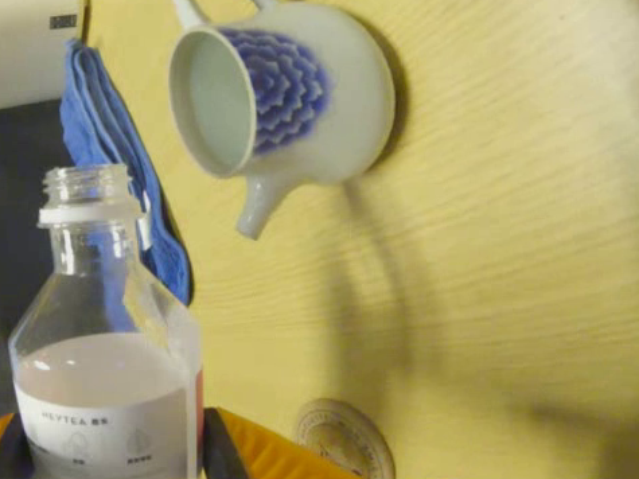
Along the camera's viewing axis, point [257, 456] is 4 inches out.
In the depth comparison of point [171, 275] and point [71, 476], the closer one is point [71, 476].
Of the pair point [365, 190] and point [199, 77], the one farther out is point [365, 190].
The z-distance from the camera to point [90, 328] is 4 inches.
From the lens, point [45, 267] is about 17 inches away.
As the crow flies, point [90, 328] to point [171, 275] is 12 inches.
